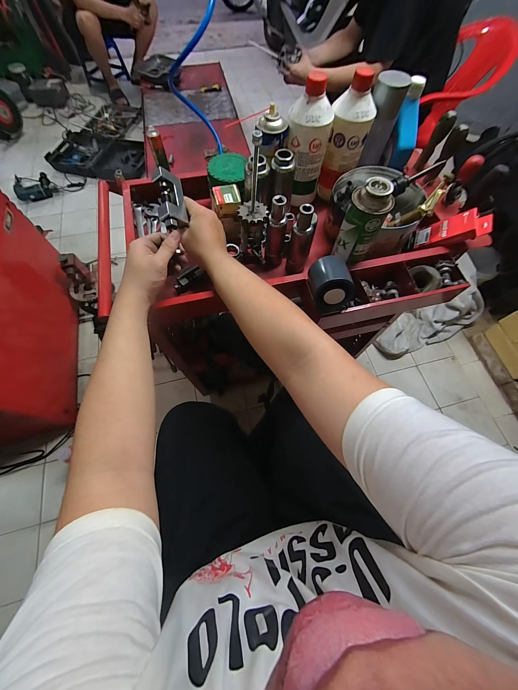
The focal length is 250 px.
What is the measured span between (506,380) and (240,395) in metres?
1.21

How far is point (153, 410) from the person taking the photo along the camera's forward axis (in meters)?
0.36

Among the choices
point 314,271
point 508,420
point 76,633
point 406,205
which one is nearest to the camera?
point 76,633

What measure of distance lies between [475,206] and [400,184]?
148mm

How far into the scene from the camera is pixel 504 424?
1.12m

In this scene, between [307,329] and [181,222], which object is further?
[181,222]

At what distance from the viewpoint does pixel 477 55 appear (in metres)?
1.12

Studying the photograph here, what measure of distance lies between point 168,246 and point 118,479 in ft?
1.09

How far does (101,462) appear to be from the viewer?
283 millimetres

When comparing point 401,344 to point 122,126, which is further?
point 122,126

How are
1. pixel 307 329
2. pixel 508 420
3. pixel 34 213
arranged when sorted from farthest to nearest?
1. pixel 34 213
2. pixel 508 420
3. pixel 307 329

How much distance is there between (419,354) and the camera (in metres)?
1.22

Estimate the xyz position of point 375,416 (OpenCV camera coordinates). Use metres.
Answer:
(0.109, 0.067, 0.235)

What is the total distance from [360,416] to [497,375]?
1.38 m

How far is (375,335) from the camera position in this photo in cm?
88.2

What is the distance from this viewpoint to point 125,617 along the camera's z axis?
0.644ft

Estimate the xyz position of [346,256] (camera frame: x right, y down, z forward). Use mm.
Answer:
(168, -170, 486)

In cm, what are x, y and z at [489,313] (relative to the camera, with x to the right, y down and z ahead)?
(122.0, -16.5, 133.5)

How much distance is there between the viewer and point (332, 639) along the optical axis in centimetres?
6.7

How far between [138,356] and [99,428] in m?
0.11

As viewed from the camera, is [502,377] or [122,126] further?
[122,126]

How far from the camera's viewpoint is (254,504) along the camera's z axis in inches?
18.70

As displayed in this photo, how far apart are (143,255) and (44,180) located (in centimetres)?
205.1
